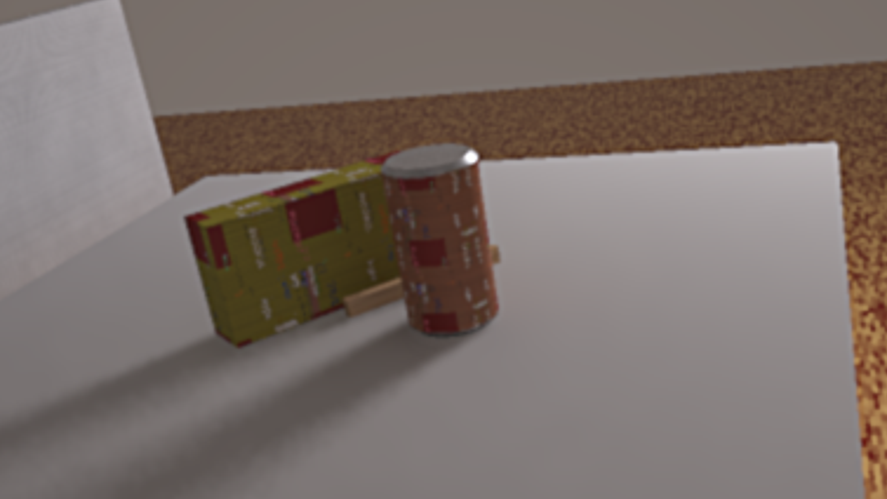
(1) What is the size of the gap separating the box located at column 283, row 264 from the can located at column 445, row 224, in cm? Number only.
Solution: 5.8
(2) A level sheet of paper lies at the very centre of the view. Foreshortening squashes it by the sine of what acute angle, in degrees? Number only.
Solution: 19
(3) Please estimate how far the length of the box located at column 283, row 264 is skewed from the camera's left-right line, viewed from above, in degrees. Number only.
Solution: 34
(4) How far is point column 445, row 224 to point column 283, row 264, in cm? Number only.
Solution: 14.3
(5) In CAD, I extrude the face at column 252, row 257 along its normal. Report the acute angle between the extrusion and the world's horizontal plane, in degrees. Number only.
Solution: 0
